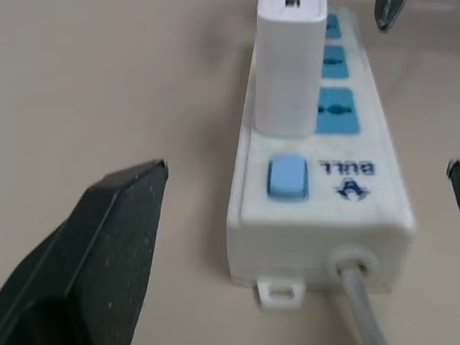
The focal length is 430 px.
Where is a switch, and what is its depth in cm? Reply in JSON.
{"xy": [287, 176], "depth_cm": 13.7}
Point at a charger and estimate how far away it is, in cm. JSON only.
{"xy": [290, 56], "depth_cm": 13.5}
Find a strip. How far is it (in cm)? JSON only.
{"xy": [352, 210], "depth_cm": 13.1}
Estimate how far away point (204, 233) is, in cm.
16.9
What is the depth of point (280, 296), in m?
0.15
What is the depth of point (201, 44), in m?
0.30
